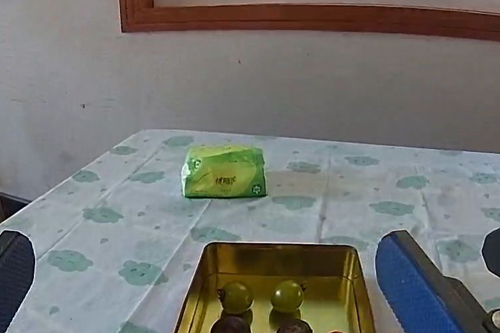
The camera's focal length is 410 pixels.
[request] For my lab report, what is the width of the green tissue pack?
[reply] 0.087 metres
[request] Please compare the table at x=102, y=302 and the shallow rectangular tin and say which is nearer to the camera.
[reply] the shallow rectangular tin
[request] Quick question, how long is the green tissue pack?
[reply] 0.135 metres
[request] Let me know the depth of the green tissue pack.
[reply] 0.653 metres
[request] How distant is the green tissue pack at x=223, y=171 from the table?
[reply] 0.298 metres
